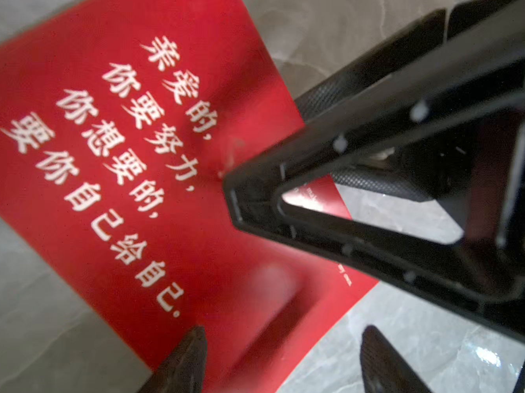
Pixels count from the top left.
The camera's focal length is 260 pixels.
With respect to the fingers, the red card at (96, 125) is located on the left.
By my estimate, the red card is 8 centimeters from the camera.
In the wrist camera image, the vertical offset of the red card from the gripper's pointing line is 7 centimeters up.
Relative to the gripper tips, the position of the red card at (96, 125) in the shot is higher.
